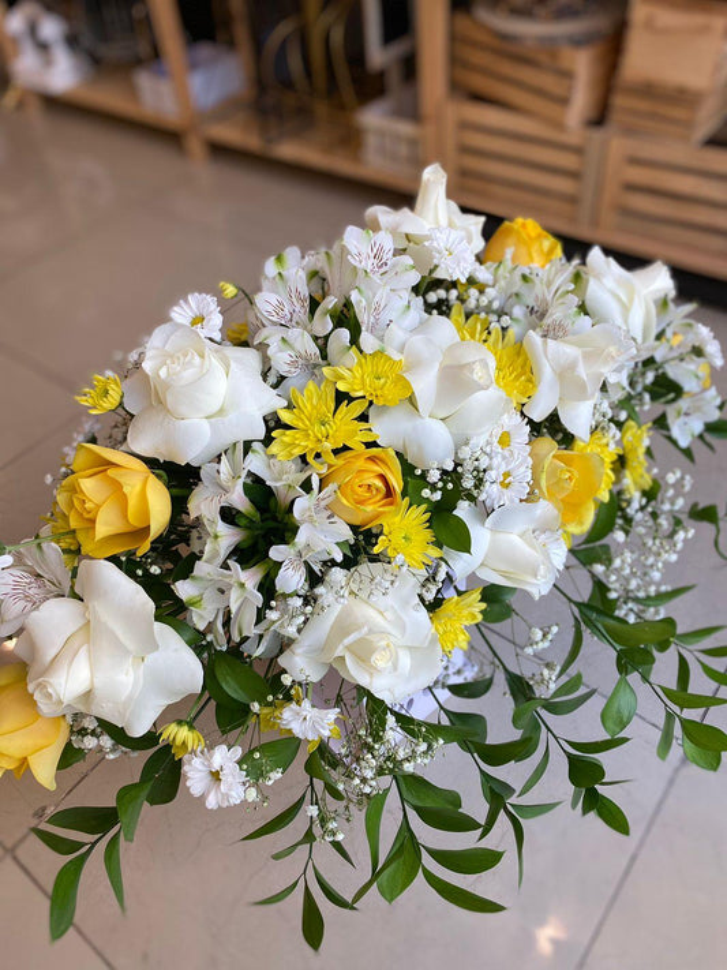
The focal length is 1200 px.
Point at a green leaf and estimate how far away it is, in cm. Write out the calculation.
Location: (115, 866)
Endpoints: (112, 835), (122, 910)
Size in the image = sqrt((122 - 112)^2 + (910 - 835)^2) = 76 px
True size: about 4.6 cm
Depth = focal length * true size / size in the image = 1200 * 4.6 / 76 = 72.6 cm
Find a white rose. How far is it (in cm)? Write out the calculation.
Location: (107, 652)
Endpoints: (29, 617), (197, 692)
Size in the image = sqrt((197 - 29)^2 + (692 - 617)^2) = 184 px
True size: about 10.7 cm
Depth = focal length * true size / size in the image = 1200 * 10.7 / 184 = 69.8 cm
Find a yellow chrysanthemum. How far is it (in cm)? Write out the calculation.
Location: (319, 426)
Endpoints: (273, 437), (367, 405)
Size in the image = sqrt((367 - 273)^2 + (437 - 405)^2) = 99 px
True size: about 6.0 cm
Depth = focal length * true size / size in the image = 1200 * 6.0 / 99 = 72.7 cm
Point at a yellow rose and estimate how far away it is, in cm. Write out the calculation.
Location: (112, 502)
Endpoints: (74, 459), (150, 542)
Size in the image = sqrt((150 - 74)^2 + (542 - 459)^2) = 113 px
True size: about 6.7 cm
Depth = focal length * true size / size in the image = 1200 * 6.7 / 113 = 71.2 cm
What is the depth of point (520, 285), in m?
0.836
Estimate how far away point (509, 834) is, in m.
0.770
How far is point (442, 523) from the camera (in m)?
0.739
